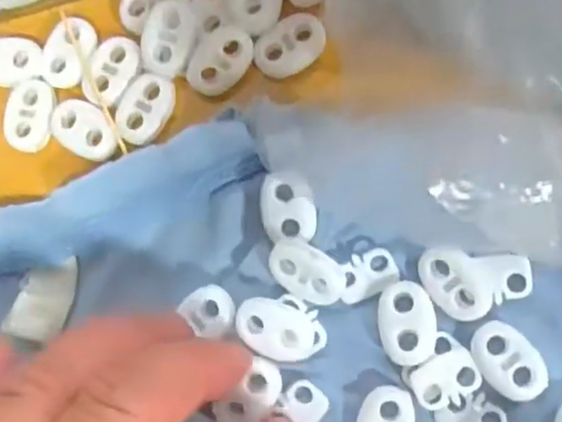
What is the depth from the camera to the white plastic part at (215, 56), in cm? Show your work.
Opposite edges: (241, 28), (199, 93)
Actual span parallel to the image plane ≈ 2.2 cm
Span in pixels = sqrt((241 - 199)^2 + (93 - 28)^2) = 77 px
Focal length ≈ 660 px
Depth = focal length * actual span / span in pixels = 660 * 2.2 / 77 = 18.9 cm
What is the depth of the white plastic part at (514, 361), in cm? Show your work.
Opposite edges: (476, 330), (540, 394)
Actual span parallel to the image plane ≈ 2.4 cm
Span in pixels = sqrt((540 - 476)^2 + (394 - 330)^2) = 91 px
Depth = focal length * actual span / span in pixels = 660 * 2.4 / 91 = 17.4 cm
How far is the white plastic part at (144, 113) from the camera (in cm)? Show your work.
Opposite edges: (165, 77), (128, 143)
Actual span parallel to the image plane ≈ 2.3 cm
Span in pixels = sqrt((165 - 128)^2 + (143 - 77)^2) = 76 px
Depth = focal length * actual span / span in pixels = 660 * 2.3 / 76 = 20.0 cm
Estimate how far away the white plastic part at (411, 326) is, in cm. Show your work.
Opposite edges: (407, 281), (407, 366)
Actual span parallel to the image plane ≈ 2.3 cm
Span in pixels = 366 - 281 = 85 px
Depth = focal length * actual span / span in pixels = 660 * 2.3 / 85 = 17.9 cm
